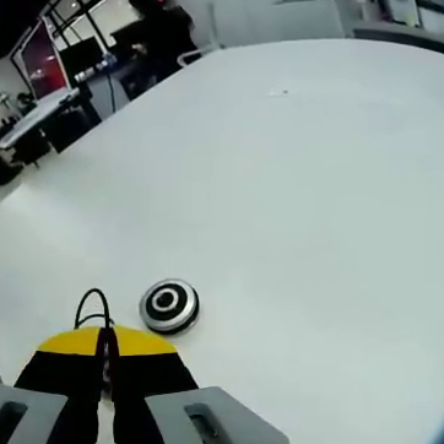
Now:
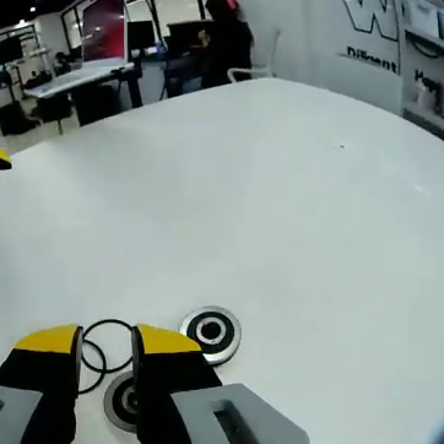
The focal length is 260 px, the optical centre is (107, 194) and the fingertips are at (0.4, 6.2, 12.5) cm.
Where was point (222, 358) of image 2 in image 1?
[178, 323]
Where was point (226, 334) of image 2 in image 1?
[179, 300]
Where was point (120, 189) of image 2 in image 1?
[91, 202]
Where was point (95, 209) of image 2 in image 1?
[73, 225]
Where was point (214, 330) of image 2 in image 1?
[167, 299]
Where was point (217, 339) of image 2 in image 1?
[171, 305]
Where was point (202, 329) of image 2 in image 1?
[158, 300]
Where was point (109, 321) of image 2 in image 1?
[97, 316]
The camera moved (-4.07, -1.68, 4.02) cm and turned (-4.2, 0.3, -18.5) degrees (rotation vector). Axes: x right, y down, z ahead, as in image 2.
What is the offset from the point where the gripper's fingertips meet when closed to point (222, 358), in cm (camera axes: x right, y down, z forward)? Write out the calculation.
Match in image 1: (178, 323)
Lens distortion: too large to triangulate
Depth by eye ≈ 12.2 cm
Right of the camera ≈ 6.9 cm
Down from the camera ≈ 9.8 cm
From the fingertips = (right, down, depth) − fingertips = (6.9, 9.8, 12.2) − (0.4, 6.2, 12.5) = (6.5, 3.6, -0.3) cm
Would closing now pinch that exact spot? no
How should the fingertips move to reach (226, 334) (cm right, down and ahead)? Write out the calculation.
Match in image 1: (179, 300)
Lens distortion: too large to triangulate
Depth by eye ≈ 13.3 cm
Right of the camera ≈ 7.4 cm
Down from the camera ≈ 8.7 cm
From the fingertips = (right, down, depth) − fingertips = (7.4, 8.7, 13.3) − (0.4, 6.2, 12.5) = (7.0, 2.5, 0.8) cm
Would closing now pinch that exact spot? no
